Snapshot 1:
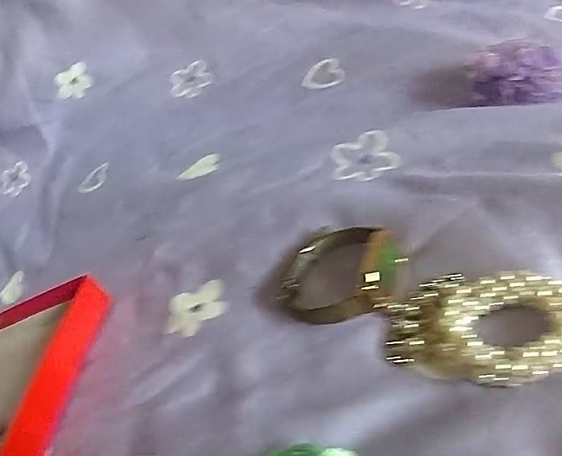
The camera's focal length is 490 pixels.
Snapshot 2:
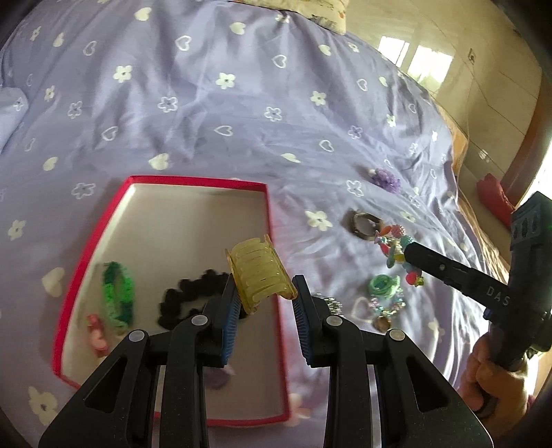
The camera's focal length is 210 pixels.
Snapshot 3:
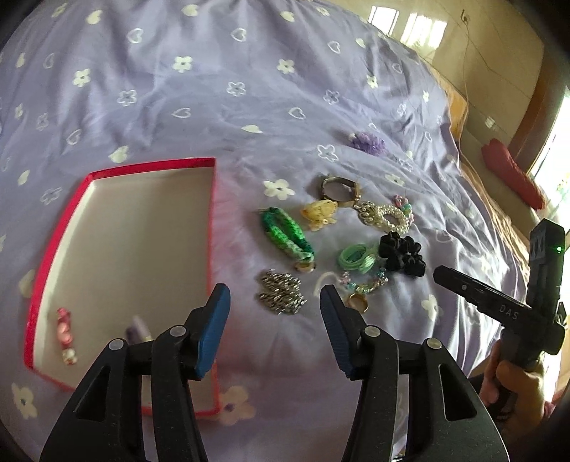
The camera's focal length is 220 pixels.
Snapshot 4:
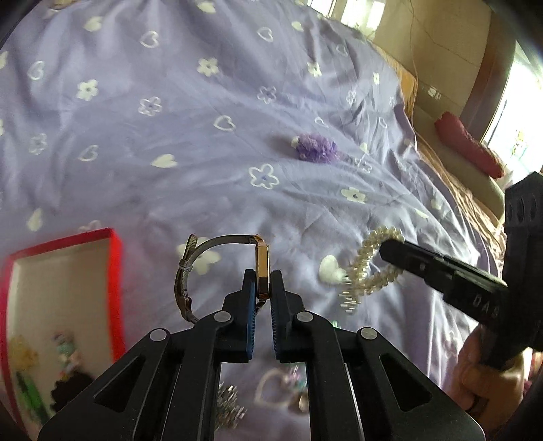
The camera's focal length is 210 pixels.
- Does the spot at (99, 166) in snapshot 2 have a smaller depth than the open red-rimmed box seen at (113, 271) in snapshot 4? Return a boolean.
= False
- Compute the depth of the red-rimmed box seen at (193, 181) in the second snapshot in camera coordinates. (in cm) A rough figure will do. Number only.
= 29
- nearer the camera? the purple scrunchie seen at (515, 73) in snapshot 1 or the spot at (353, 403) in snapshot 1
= spot at (353, 403) in snapshot 1
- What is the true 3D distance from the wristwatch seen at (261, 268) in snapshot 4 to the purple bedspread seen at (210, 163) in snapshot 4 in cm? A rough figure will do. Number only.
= 21
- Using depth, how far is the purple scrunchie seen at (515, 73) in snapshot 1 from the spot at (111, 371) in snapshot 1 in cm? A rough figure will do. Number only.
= 33
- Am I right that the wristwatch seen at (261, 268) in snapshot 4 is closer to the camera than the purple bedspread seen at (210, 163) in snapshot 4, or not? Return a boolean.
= True
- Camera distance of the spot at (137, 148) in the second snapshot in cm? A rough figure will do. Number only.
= 32
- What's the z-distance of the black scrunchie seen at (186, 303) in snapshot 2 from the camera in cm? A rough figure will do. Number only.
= 18
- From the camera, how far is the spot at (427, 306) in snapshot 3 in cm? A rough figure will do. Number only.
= 20
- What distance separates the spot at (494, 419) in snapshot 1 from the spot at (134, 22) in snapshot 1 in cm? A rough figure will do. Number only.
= 52
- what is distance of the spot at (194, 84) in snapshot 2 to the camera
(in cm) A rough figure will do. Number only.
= 37
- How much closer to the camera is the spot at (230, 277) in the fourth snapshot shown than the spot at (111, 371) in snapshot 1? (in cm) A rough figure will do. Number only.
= 8
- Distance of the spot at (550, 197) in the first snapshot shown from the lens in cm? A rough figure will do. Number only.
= 22
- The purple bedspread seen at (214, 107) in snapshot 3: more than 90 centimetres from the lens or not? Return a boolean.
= False
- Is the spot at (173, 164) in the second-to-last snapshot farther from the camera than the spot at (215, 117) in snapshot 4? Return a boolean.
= False
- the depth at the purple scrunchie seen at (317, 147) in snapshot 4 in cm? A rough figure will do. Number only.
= 33
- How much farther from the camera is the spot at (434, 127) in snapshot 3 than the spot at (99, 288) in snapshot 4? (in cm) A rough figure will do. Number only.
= 42
